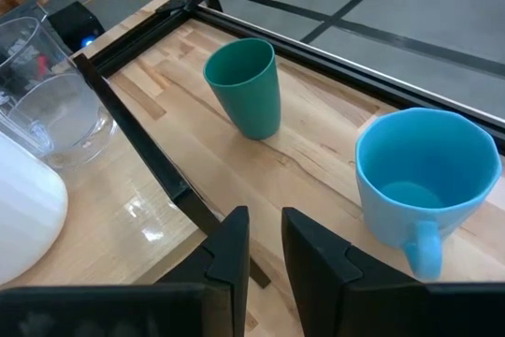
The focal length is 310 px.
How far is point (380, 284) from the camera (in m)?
0.060
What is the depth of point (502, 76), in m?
1.313
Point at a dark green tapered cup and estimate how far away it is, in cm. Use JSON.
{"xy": [239, 69], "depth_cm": 36.4}
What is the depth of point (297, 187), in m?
0.333
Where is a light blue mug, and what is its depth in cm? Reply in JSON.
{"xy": [426, 154], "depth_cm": 25.2}
